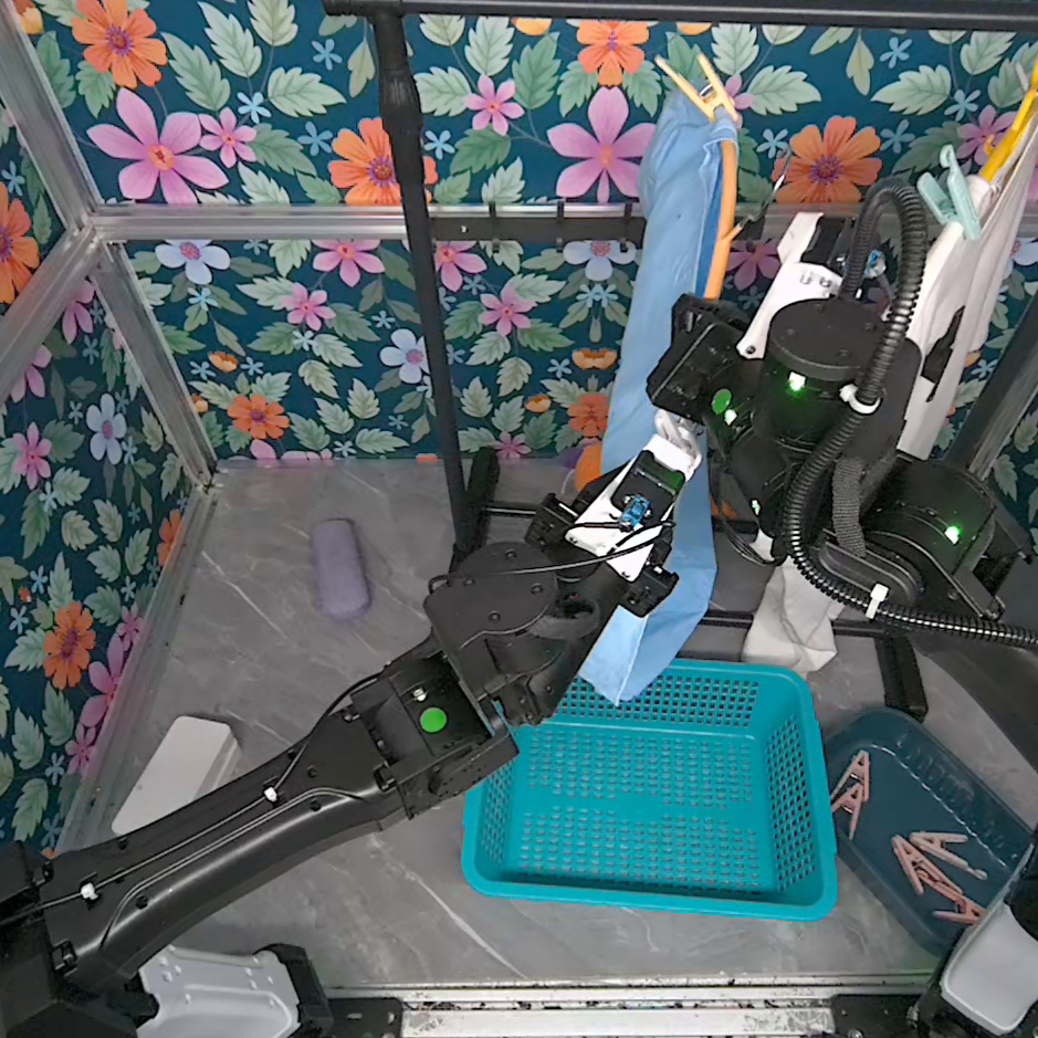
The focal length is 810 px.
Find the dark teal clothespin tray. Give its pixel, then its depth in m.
(912, 809), 0.890 m
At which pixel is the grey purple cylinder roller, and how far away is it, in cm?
(334, 541), 110.6 cm
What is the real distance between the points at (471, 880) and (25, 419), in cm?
67.5
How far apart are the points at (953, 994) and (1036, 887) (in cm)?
22.8
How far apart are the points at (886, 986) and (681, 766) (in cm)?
28.5
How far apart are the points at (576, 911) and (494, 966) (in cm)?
9.5
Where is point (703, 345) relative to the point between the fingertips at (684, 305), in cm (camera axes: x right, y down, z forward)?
-0.5, 5.1, -9.4
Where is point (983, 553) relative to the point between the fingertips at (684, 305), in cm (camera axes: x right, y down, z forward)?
12.1, 17.2, -16.7
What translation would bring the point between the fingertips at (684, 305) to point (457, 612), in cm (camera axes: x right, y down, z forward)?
-14.4, 20.4, -14.5
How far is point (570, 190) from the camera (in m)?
0.93
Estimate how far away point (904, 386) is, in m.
0.37
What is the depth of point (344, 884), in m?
0.85
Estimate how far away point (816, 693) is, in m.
0.99
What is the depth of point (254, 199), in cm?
93.7
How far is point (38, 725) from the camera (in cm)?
89.2
